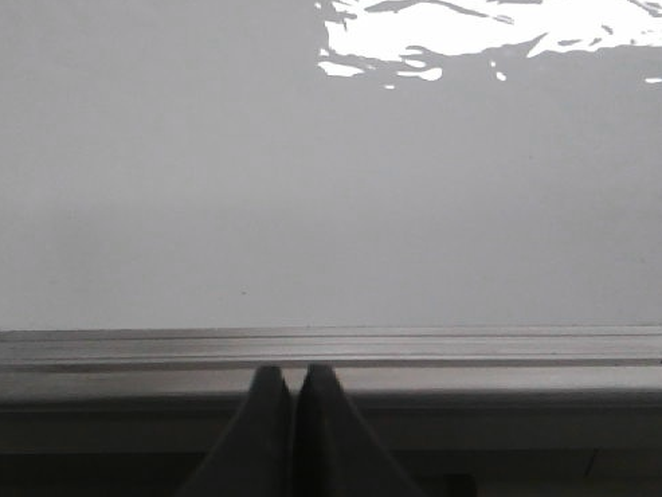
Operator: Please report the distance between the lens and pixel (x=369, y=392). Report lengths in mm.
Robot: 182
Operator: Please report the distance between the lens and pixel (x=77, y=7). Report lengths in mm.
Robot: 197
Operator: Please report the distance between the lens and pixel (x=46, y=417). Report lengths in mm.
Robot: 175
